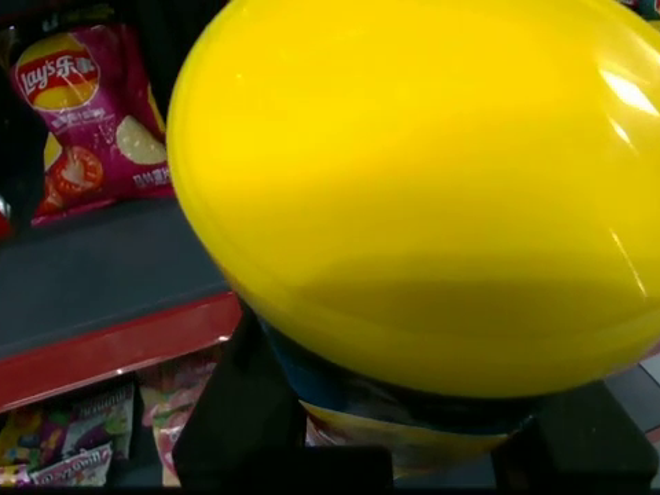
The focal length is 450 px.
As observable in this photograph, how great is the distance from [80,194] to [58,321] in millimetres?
151

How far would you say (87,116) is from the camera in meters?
0.432

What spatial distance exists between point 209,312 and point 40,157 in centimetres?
32.0

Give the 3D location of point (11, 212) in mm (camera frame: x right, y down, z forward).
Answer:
(-328, -36, 477)

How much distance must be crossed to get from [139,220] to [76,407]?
0.486 meters

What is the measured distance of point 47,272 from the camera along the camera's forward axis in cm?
40.4

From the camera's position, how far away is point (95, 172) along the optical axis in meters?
0.441

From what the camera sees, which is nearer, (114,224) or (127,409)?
(114,224)

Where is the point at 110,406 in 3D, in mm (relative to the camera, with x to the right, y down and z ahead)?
(-360, 262, 749)

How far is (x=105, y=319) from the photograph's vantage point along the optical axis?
1.133 ft

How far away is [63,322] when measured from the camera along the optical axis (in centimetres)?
34.9

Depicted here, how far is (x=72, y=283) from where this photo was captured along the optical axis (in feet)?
1.269

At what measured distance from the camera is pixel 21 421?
74.4 cm

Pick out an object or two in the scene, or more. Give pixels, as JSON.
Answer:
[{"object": "yellow lid", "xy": [465, 193]}]

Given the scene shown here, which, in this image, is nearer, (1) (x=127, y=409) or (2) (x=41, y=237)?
(2) (x=41, y=237)

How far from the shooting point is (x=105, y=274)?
390 mm

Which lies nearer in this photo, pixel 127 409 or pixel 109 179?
pixel 109 179

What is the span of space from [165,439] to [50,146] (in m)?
0.439
